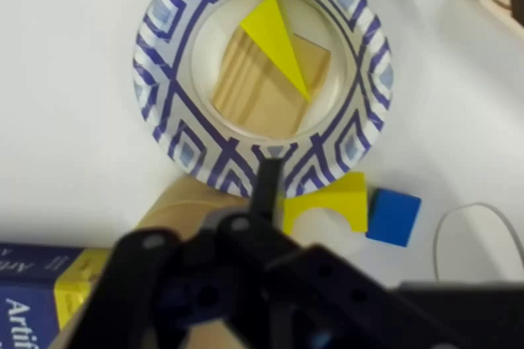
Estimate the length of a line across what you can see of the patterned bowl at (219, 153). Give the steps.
Real span ~ 14.7 cm
Edge pixels: (134, 71), (392, 71)
Span in the image = 392 - 134 = 258 px
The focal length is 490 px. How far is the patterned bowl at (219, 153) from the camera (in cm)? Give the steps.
Distance from the camera = focal length * real span / span in the image = 490 * 14.7 / 258 = 27.9 cm
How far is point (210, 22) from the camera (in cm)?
29.9
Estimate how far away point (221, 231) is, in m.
0.113
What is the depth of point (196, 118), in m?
0.306
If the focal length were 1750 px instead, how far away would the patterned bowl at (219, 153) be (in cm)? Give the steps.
Distance from the camera = focal length * real span / span in the image = 1750 * 14.7 / 258 = 99.7 cm
